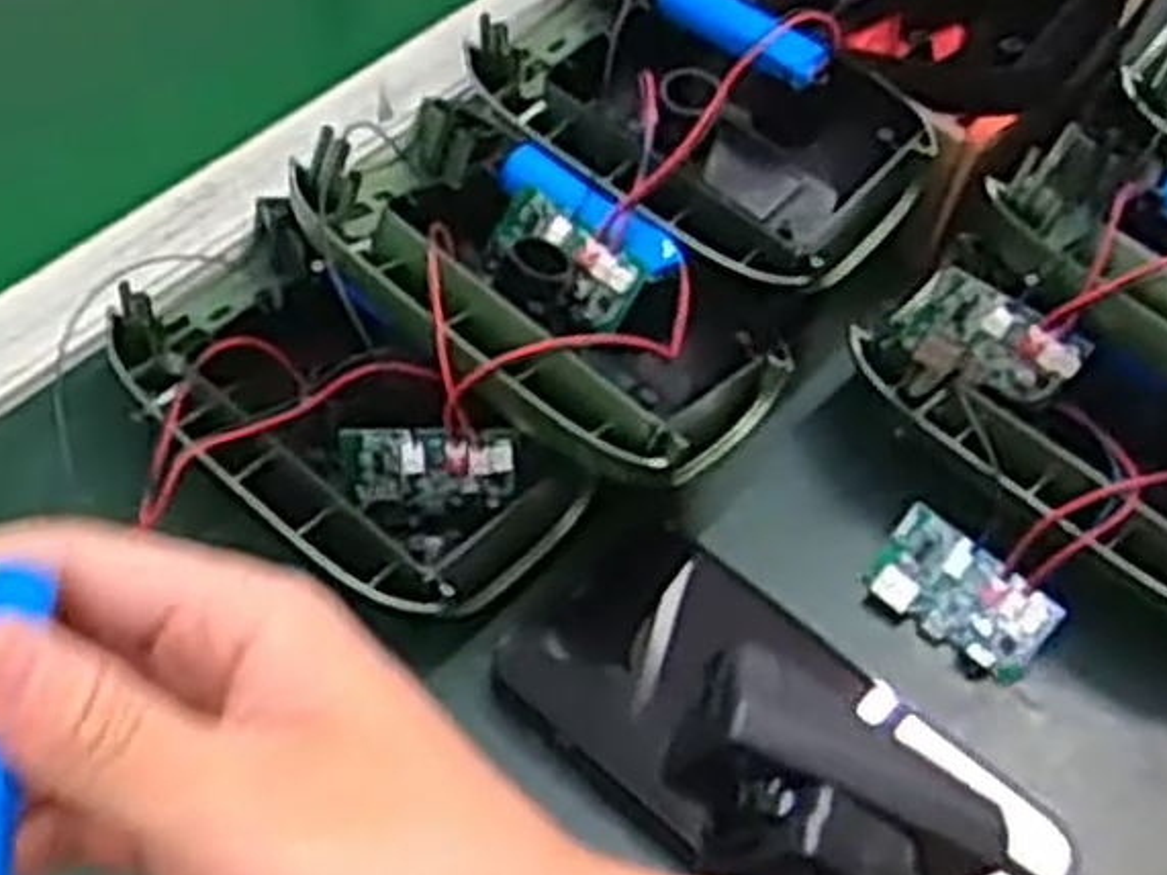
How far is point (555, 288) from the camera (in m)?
0.484
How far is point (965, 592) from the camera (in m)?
0.494
